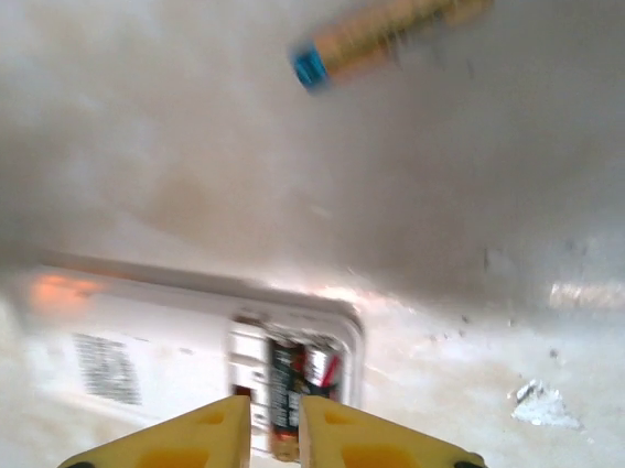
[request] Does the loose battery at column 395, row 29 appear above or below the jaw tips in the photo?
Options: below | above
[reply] above
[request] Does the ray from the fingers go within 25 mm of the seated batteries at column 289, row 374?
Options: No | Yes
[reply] Yes
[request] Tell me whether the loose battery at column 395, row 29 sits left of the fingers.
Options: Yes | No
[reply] No
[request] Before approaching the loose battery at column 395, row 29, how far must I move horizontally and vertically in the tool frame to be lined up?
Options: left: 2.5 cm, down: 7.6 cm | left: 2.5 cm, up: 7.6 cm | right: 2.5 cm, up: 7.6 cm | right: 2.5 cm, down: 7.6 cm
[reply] right: 2.5 cm, up: 7.6 cm
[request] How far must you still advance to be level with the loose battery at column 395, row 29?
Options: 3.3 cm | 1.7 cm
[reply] 3.3 cm
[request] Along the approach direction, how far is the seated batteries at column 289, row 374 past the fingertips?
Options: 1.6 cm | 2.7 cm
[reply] 2.7 cm
